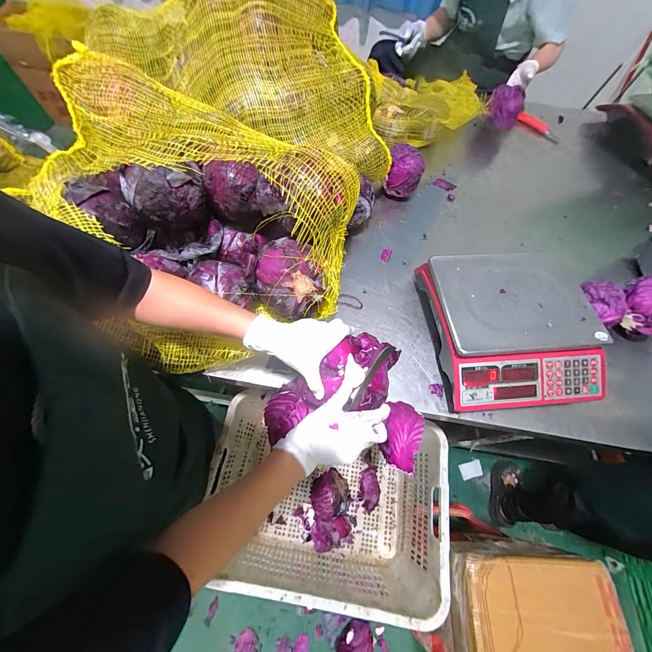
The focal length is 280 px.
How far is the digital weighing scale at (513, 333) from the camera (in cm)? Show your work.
Endpoints: (434, 335), (610, 335)
Real span ≈ 35.9 cm
Apparent span = 610 - 434 = 176 px
Depth = focal length * real span / apparent span = 280 * 35.9 / 176 = 57.1 cm
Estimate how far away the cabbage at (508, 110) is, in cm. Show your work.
Endpoints: (505, 84), (505, 130)
Real span ≈ 15.9 cm
Apparent span = 130 - 84 = 46 px
Depth = focal length * real span / apparent span = 280 * 15.9 / 46 = 96.8 cm
